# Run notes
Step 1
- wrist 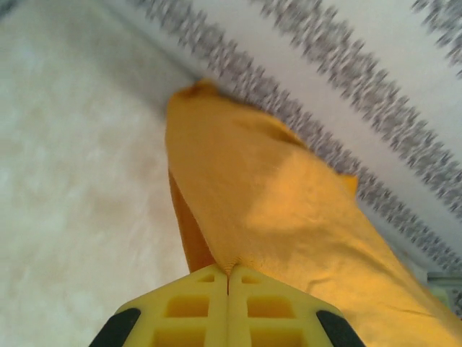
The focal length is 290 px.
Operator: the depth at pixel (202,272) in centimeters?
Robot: About 8.3 cm from the camera.
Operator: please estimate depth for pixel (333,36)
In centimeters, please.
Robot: 38.2 cm or so.
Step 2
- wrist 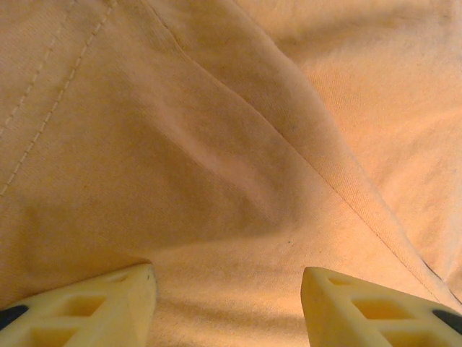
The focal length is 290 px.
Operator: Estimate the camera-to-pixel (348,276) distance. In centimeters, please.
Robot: I'd estimate 8.2 cm.
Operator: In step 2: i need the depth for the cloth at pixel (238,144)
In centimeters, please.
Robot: 10.0 cm or so.
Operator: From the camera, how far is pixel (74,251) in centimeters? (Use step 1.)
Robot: That's 31.9 cm.
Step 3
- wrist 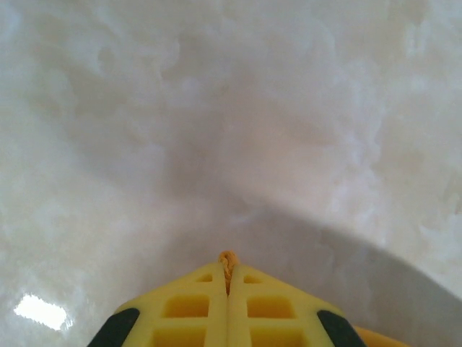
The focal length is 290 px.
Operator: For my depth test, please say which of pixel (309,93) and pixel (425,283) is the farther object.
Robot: Pixel (425,283) lies farther out.
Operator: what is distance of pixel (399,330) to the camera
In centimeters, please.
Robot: I'd estimate 15.2 cm.
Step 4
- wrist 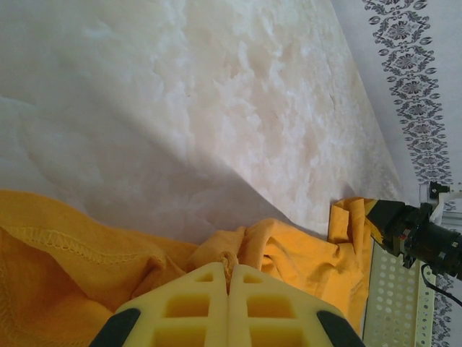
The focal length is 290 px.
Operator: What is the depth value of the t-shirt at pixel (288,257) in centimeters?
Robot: 31.0 cm.
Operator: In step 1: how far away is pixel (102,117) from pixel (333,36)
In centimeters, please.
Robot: roughly 33.2 cm
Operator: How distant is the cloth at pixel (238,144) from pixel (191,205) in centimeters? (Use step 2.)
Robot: About 2.7 cm, straight-line.
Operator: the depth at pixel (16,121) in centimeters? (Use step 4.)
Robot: Close to 13.8 cm.
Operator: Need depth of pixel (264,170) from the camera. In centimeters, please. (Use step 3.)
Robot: Pixel (264,170) sits about 12.7 cm away.
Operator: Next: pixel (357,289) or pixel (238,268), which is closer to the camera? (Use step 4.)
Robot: Looks like pixel (238,268).
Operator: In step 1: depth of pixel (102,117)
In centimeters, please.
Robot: Depth: 38.4 cm.
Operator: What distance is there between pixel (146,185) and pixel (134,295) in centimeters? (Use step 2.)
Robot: ~3.2 cm
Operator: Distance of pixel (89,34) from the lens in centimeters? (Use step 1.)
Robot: Maybe 40.7 cm.
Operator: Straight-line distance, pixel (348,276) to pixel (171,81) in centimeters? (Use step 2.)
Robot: It comes to 8.0 cm.
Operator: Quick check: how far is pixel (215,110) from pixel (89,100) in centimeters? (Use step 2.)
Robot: Roughly 3.9 cm.
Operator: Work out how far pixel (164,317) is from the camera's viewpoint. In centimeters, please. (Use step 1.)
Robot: About 6.3 cm from the camera.
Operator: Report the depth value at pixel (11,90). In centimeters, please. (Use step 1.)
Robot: Pixel (11,90) sits about 32.8 cm away.
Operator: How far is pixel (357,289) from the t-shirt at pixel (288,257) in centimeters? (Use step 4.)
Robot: That's roughly 23.6 cm.
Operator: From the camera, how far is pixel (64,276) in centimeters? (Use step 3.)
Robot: The depth is 11.5 cm.
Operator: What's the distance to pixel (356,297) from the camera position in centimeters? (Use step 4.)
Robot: That's 47.0 cm.
